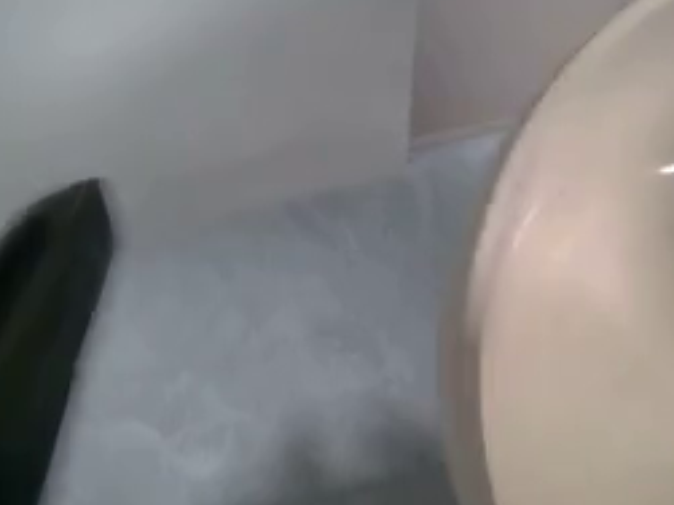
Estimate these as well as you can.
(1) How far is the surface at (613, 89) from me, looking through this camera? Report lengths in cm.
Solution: Roughly 16.6 centimetres
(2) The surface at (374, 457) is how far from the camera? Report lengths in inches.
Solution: Roughly 27.5 inches
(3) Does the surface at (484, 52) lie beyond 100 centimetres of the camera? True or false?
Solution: False
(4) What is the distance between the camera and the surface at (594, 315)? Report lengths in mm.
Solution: Roughly 184 millimetres
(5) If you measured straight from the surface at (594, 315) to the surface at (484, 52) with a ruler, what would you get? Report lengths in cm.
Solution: Roughly 45.8 centimetres
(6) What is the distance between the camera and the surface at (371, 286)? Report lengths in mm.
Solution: Roughly 719 millimetres
